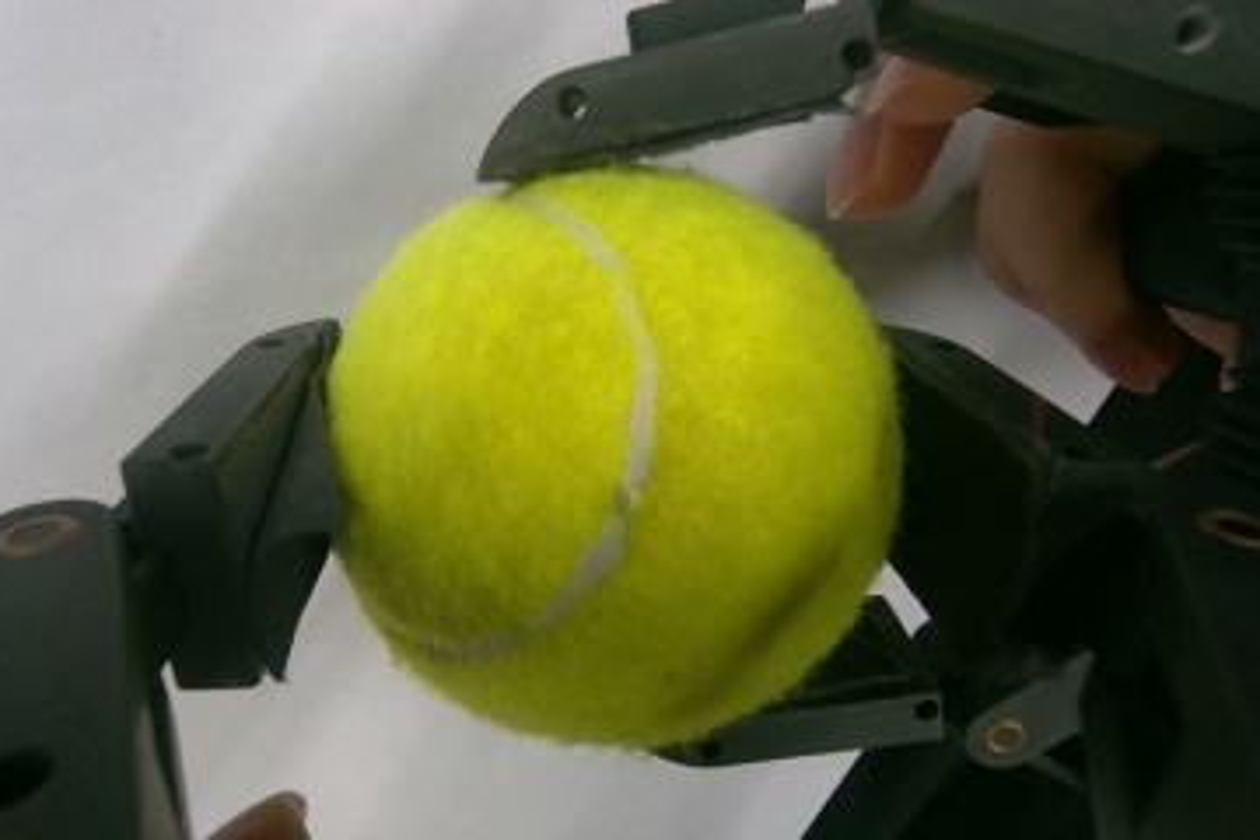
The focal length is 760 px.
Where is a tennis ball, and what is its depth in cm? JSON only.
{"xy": [614, 421], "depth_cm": 7.2}
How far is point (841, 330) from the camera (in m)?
0.082
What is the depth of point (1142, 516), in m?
0.070
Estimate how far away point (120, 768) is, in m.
0.047
